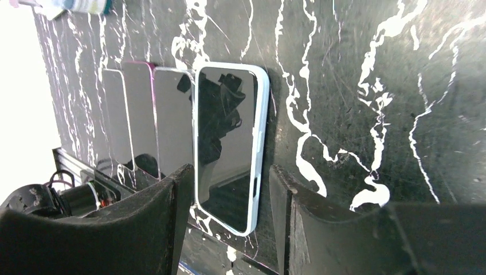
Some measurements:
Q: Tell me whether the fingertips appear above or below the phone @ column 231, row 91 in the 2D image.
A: Below
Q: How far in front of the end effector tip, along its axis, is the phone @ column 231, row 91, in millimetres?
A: Approx. 79mm
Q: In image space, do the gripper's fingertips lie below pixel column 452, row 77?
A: Yes
